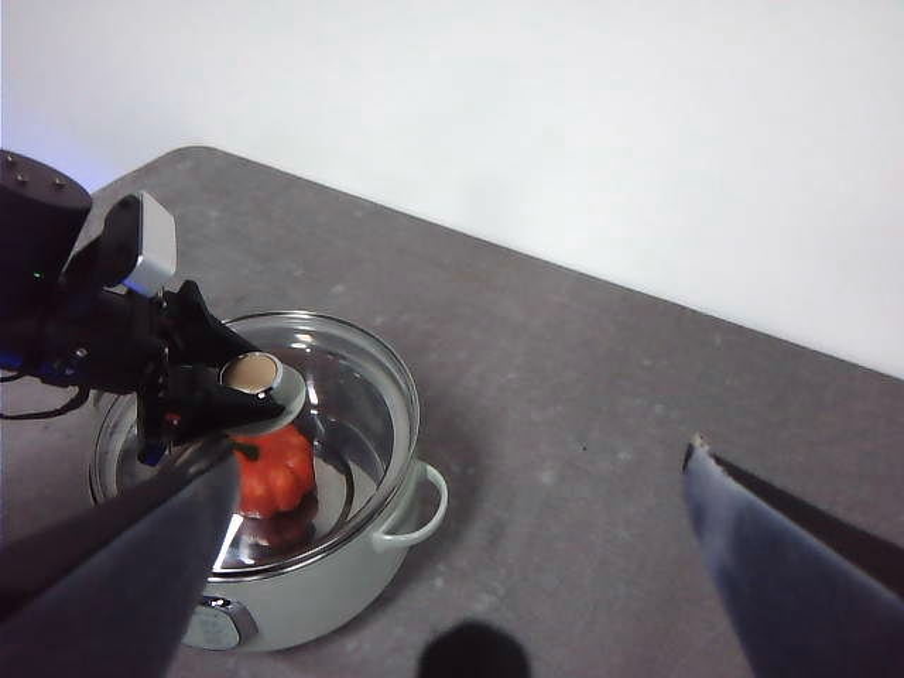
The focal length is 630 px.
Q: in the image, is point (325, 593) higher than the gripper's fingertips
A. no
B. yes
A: A. no
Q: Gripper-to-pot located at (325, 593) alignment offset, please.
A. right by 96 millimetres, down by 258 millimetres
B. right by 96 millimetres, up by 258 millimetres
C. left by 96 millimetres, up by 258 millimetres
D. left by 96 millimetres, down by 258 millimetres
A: D. left by 96 millimetres, down by 258 millimetres
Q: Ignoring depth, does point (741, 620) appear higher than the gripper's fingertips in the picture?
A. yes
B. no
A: B. no
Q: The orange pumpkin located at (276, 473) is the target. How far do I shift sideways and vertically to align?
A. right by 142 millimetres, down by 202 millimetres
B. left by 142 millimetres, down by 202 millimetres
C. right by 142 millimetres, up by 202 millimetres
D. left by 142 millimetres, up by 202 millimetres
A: B. left by 142 millimetres, down by 202 millimetres
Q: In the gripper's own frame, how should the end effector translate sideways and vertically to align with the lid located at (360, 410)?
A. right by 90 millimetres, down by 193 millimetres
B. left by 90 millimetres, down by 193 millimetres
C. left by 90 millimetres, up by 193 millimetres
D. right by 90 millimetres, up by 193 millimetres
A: B. left by 90 millimetres, down by 193 millimetres
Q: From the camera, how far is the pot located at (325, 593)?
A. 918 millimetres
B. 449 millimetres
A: B. 449 millimetres
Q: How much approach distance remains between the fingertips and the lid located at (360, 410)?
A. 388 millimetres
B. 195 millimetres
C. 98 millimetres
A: A. 388 millimetres
